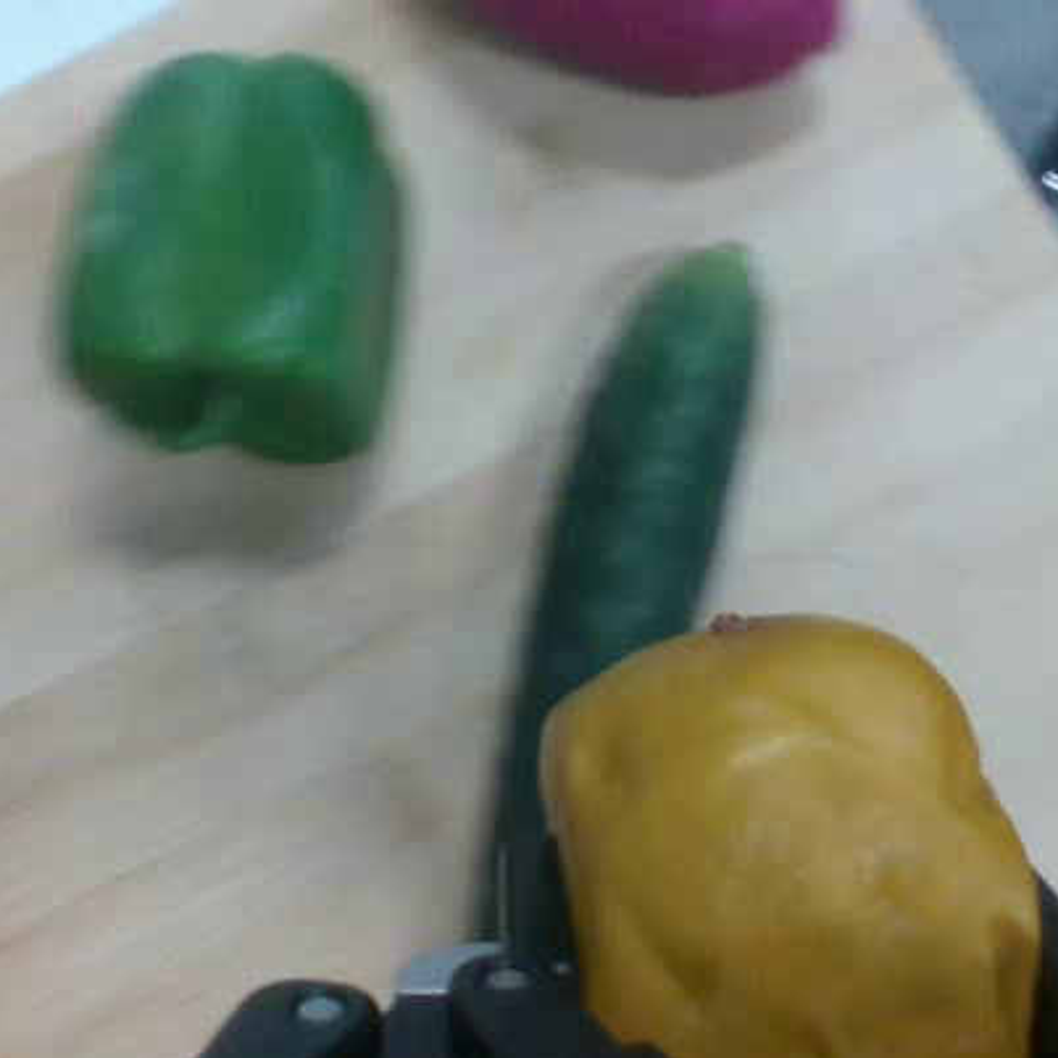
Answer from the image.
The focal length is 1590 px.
**How wide must the gripper open to fit around the green pepper in centimetres? Digits only.**
7.3

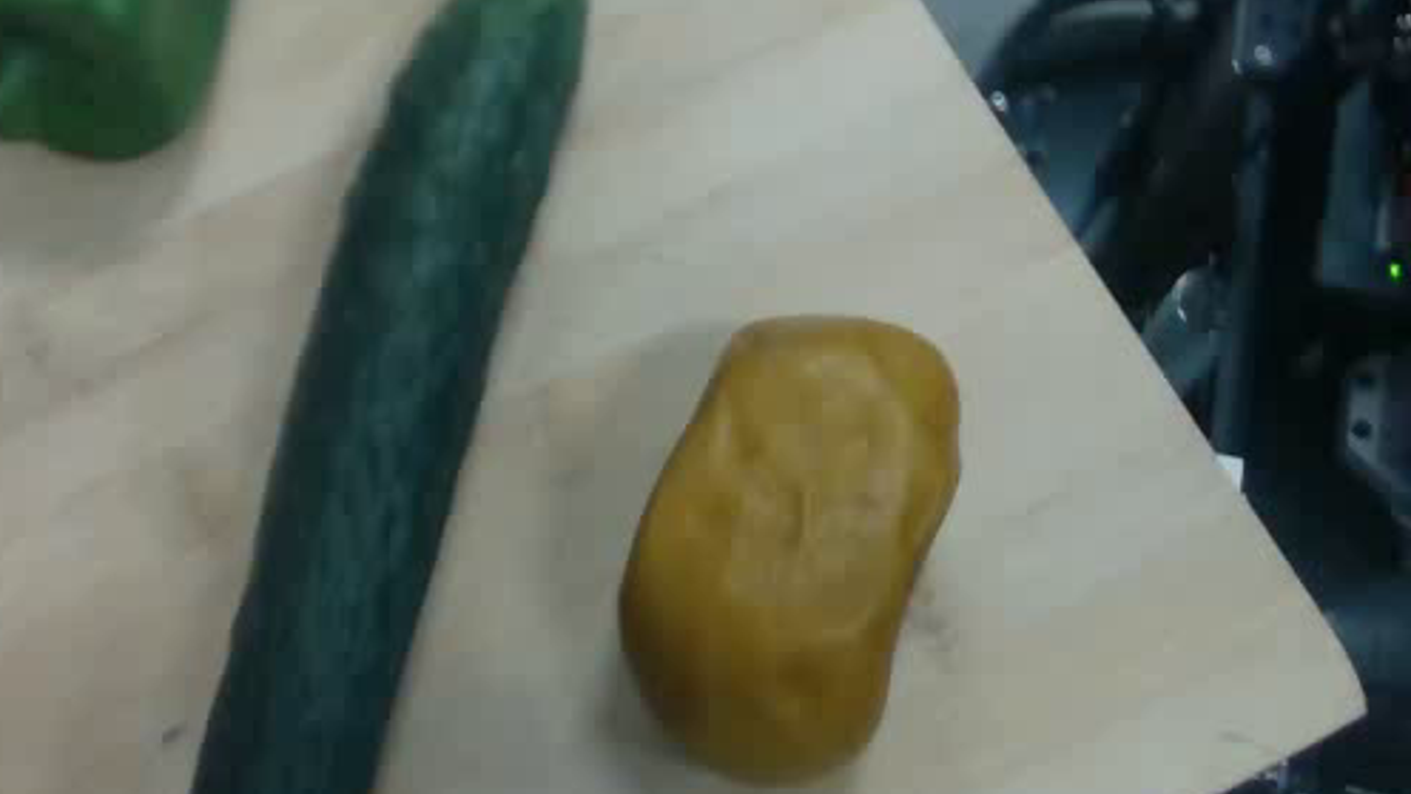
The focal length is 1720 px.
**How wide must the gripper open to fit around the potato in centimetres? Digits only.**
5.1

